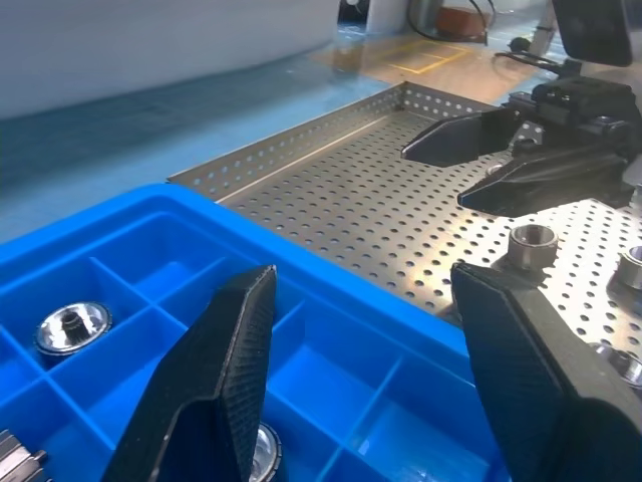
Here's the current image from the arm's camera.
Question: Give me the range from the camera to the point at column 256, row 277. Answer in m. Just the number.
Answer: 0.090

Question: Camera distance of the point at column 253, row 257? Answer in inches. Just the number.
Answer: 8.6

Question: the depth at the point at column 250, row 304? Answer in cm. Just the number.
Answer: 7.9

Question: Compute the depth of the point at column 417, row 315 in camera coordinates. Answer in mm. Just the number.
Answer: 179

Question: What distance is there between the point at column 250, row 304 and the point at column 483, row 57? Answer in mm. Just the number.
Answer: 969

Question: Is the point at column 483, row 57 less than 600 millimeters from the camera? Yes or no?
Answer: no

